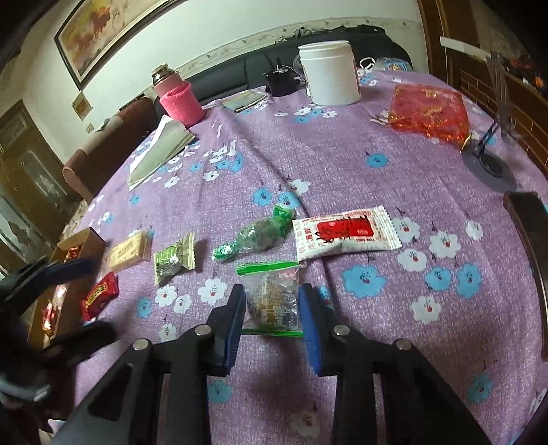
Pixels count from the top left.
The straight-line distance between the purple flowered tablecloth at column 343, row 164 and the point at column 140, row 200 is 291 mm.
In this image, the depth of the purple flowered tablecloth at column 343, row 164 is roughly 187 mm.
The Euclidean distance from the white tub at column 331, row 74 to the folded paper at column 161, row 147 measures 320 mm.
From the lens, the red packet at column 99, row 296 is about 175 mm away.
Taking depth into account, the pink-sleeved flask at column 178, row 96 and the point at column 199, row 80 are 1113 mm apart.
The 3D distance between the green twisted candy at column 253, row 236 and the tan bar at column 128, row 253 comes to 159 mm.
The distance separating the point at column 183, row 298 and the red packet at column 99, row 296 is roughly 127 mm.
